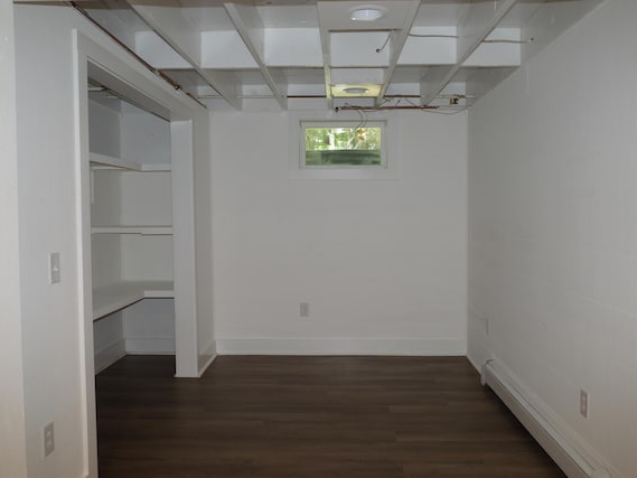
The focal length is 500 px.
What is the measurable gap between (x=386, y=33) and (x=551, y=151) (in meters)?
1.20

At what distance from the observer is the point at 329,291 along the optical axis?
4.61 metres

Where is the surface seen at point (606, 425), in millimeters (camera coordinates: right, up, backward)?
(1281, -833, -2198)

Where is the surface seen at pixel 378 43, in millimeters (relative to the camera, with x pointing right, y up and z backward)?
(372, 1203, -3047)

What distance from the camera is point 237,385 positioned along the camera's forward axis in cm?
382

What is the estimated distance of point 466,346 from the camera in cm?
453

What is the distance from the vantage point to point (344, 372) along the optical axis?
13.5 feet

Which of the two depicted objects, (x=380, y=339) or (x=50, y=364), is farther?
(x=380, y=339)

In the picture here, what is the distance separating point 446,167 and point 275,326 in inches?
84.3

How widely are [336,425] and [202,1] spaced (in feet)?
8.37

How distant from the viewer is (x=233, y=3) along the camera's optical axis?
88.4 inches

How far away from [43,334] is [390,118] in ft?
11.2

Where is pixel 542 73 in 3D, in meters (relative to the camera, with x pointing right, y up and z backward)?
(1.28, 0.95, -2.82)

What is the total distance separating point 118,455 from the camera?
9.04 feet

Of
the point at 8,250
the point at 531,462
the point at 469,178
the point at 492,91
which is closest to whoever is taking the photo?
the point at 8,250

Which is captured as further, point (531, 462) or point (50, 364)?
point (531, 462)

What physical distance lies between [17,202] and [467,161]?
3.67m

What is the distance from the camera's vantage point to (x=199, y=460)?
2.68 metres

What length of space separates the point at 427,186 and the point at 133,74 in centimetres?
267

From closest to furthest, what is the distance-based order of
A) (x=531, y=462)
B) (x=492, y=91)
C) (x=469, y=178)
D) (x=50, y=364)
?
(x=50, y=364)
(x=531, y=462)
(x=492, y=91)
(x=469, y=178)

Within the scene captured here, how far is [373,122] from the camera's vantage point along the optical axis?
4593 mm

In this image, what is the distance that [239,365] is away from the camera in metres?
4.30
